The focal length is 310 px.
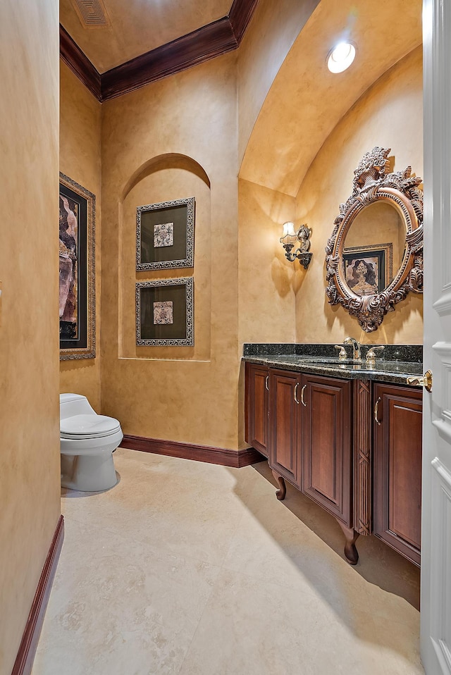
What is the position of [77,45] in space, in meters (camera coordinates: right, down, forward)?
(-1.29, -2.56, 2.74)

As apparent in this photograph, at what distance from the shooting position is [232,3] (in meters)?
2.40

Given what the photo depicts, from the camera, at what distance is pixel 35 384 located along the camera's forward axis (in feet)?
3.92

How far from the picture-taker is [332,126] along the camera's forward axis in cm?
241

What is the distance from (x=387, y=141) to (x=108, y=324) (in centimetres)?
270

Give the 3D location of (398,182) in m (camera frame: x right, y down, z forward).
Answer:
(1.06, -0.95, 1.92)

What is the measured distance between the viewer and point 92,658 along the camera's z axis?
3.31ft

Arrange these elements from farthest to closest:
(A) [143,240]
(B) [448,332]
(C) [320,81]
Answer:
1. (A) [143,240]
2. (C) [320,81]
3. (B) [448,332]

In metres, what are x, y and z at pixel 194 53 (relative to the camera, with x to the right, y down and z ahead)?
(-0.27, -2.44, 2.69)

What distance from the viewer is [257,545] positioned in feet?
5.22

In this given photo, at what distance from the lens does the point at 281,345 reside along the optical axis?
278 cm

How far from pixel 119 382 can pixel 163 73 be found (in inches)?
113

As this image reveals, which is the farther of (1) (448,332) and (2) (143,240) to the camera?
(2) (143,240)

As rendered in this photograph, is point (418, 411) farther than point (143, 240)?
No

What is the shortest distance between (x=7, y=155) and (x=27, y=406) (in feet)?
2.58

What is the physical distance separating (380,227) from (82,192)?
257cm

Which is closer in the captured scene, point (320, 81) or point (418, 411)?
point (418, 411)

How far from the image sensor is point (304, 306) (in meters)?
2.74

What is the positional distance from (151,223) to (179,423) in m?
1.89

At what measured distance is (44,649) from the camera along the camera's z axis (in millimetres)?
1034

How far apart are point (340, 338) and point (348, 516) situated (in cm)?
128

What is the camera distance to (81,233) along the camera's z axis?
290cm

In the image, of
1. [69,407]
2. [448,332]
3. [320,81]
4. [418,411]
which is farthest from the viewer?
[69,407]
